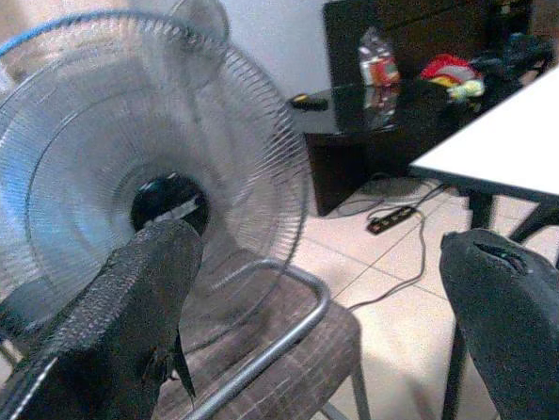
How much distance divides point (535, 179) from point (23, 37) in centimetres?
52.7

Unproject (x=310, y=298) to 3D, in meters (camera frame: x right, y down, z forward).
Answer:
(0.056, 0.159, 0.699)

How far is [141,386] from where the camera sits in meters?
0.067

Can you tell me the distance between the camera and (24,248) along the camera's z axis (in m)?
0.361

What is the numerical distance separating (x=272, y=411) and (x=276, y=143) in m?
0.388

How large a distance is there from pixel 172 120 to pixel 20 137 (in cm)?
13.7

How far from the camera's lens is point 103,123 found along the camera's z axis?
0.377 meters

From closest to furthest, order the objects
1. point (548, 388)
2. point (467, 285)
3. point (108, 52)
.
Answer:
point (548, 388) < point (467, 285) < point (108, 52)

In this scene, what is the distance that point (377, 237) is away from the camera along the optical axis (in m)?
1.399

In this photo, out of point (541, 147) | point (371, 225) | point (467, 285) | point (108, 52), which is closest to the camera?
point (467, 285)

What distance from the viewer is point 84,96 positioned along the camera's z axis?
36.8 centimetres

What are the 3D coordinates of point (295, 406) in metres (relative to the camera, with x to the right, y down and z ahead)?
(0.024, 0.301, 0.591)

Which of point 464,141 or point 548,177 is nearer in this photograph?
point 548,177

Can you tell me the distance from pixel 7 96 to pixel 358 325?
1.897ft

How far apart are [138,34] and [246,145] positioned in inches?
6.09

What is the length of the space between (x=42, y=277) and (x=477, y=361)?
15.38 inches

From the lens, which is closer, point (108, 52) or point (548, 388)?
point (548, 388)

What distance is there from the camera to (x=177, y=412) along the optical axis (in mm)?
564

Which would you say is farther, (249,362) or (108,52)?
(249,362)

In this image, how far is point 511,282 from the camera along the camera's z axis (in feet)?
0.238

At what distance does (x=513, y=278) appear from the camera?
0.073 meters

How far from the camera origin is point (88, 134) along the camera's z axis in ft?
1.223

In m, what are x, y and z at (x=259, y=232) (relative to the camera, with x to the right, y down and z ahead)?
(-0.025, 0.029, 0.501)
